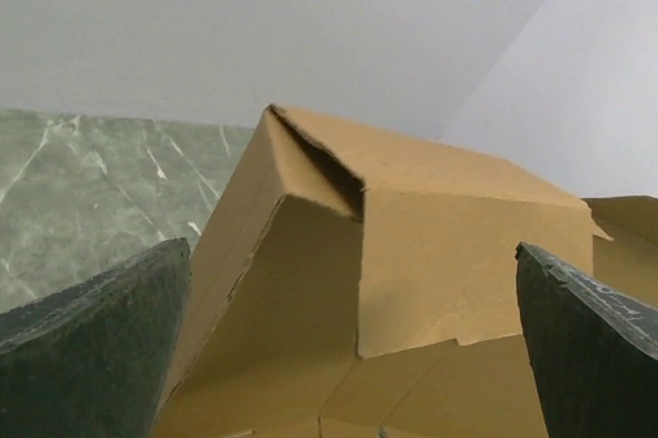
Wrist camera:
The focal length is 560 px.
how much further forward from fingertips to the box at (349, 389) 6.9cm
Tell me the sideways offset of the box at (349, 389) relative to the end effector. left 1.3cm
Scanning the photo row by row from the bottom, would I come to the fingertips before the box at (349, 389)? no
